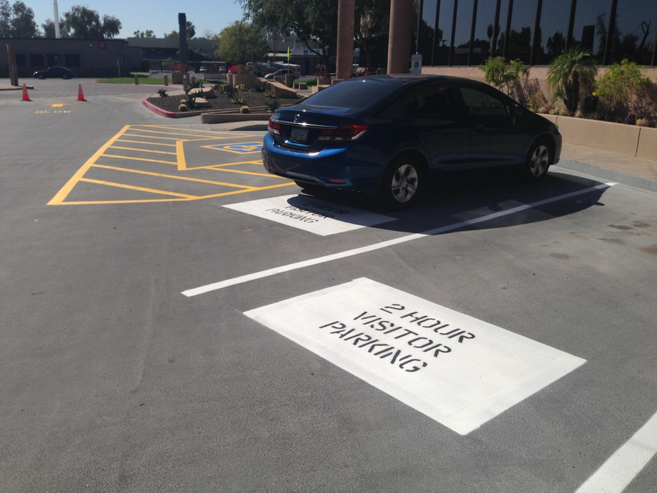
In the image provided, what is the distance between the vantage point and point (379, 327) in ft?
15.9

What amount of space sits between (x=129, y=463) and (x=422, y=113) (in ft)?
21.0

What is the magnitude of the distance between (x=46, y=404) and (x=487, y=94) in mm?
7560

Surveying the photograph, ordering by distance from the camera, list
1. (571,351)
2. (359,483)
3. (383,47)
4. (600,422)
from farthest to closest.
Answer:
(383,47) > (571,351) > (600,422) > (359,483)

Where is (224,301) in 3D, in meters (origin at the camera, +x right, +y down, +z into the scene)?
(-0.88, 0.46, 5.36)

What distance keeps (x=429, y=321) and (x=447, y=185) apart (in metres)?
5.57

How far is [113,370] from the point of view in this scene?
13.7 feet

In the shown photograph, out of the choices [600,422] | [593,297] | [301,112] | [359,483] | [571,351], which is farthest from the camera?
[301,112]

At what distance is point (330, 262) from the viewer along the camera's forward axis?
6.38 m

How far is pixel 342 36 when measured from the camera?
29.5 m

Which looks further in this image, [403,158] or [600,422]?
[403,158]

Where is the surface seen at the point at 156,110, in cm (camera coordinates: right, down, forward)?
(-713, -564, 2639)

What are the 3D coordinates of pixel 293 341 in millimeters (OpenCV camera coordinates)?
(-254, 692, 4613)

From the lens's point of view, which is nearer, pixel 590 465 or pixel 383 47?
pixel 590 465

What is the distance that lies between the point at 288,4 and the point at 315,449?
47.7 meters

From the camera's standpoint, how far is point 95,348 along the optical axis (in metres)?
4.46

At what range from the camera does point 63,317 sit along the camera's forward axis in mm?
5004

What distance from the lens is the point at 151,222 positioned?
26.0 feet

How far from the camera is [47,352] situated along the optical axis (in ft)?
14.5

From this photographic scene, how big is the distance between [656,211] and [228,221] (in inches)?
235

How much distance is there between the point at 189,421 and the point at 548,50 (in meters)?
17.9

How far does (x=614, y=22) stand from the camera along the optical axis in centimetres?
1606

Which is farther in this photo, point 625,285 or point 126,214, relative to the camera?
point 126,214
